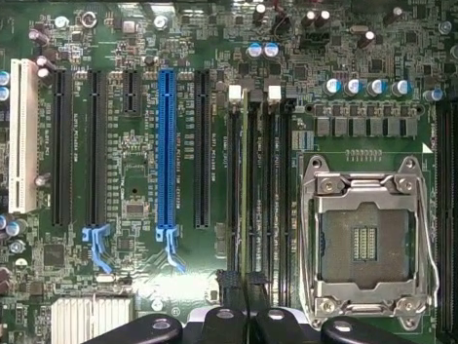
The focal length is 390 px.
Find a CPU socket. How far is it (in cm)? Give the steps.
Pixel: (367, 265)
Edges: (367, 315), (369, 172)
Size in pixels = sqrt((369 - 367)**2 + (315 - 172)**2) = 143 px
True size ~ 8.4 cm
Distance = focal length * true size / size in pixels = 390 * 8.4 / 143 = 22.9 cm
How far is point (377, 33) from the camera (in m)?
0.23
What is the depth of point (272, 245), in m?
0.23
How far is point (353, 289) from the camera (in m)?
0.22
